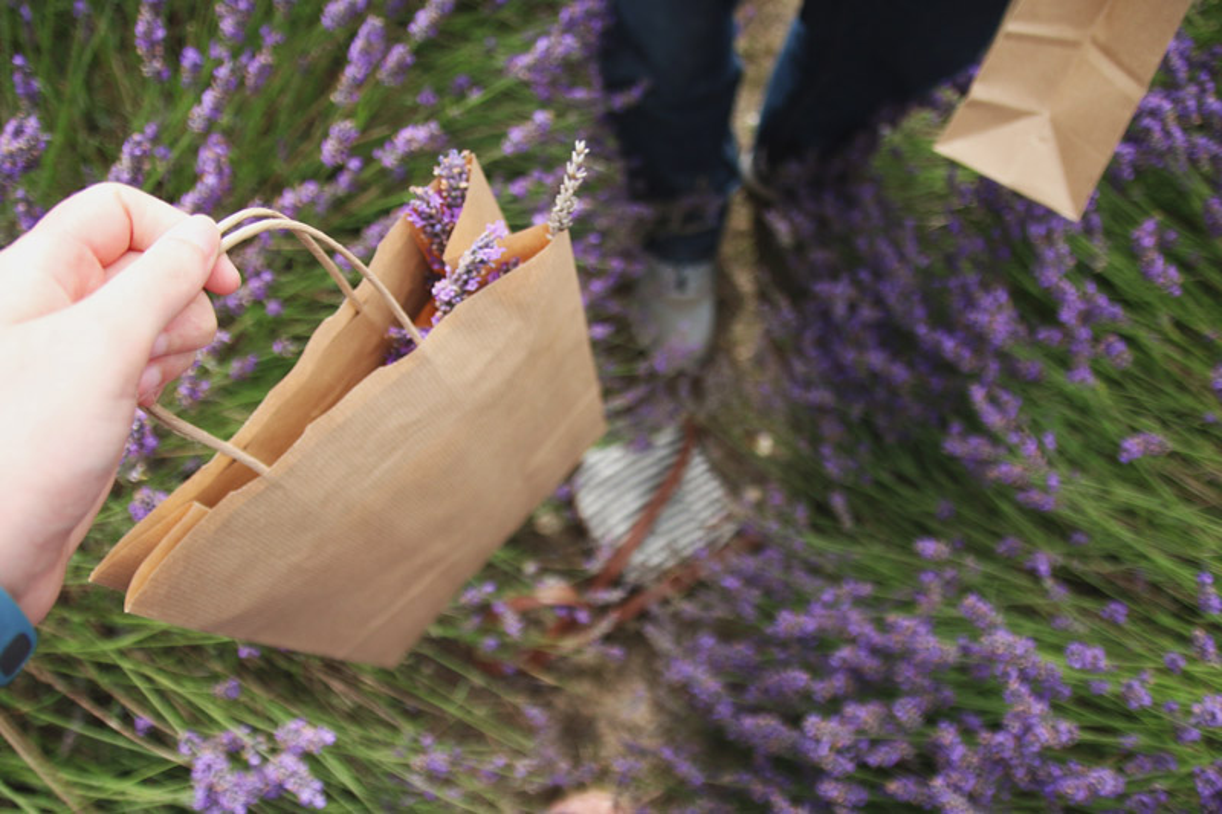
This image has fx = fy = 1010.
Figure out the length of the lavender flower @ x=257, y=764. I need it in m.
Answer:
0.086 m
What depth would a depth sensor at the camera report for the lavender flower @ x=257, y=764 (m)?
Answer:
0.614 m
